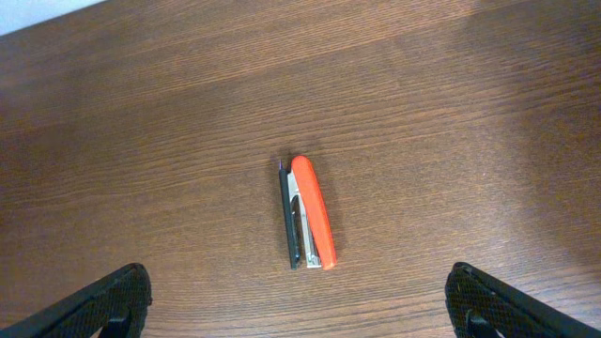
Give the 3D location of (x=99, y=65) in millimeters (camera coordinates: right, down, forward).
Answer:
(-254, -132, 379)

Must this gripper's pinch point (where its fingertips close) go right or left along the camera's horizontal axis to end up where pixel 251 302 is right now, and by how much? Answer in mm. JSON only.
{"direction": "left", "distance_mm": 48}

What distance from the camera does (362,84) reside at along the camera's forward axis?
301 mm

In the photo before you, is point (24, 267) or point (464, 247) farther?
point (24, 267)

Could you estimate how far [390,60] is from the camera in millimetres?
298

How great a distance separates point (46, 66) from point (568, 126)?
590 millimetres

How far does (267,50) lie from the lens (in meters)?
0.330

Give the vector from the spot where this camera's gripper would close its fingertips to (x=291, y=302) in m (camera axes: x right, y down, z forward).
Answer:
(-0.008, 0.092, 0.192)

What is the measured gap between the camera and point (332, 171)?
0.296 metres

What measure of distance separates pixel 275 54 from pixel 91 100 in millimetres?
240

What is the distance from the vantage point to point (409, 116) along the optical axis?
287 millimetres

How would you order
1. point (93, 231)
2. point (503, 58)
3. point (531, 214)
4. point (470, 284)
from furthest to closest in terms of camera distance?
point (93, 231), point (503, 58), point (531, 214), point (470, 284)

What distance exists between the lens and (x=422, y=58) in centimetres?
29.2

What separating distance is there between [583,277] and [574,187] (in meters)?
0.072

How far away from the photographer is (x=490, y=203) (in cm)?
26.2

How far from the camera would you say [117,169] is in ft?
1.153

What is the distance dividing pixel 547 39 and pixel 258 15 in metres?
0.281

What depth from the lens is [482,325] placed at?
0.081 metres

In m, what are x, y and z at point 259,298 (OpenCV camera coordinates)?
(-0.040, 0.124, 0.295)

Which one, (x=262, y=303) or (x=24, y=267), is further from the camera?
(x=24, y=267)

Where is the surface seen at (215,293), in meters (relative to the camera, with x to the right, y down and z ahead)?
(-0.086, 0.124, 0.305)

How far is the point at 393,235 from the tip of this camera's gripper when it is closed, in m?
0.201

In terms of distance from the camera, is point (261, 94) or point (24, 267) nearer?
point (261, 94)

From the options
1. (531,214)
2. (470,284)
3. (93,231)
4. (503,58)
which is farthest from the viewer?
(93,231)

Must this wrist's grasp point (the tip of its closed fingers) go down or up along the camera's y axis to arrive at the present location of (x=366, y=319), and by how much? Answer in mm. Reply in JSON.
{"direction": "down", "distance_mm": 100}

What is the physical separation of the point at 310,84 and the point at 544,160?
22.1 centimetres

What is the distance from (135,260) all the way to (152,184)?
0.277 feet
